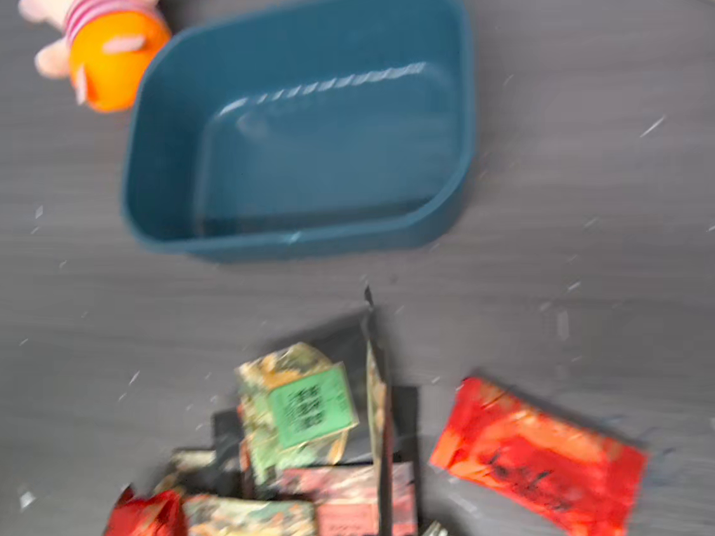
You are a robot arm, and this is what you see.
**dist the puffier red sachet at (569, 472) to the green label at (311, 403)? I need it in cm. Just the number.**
15.5

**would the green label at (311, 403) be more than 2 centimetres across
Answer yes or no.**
Yes

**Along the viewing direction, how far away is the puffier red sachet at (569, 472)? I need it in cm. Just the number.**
23.7

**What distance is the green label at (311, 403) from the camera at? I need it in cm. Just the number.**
26.5

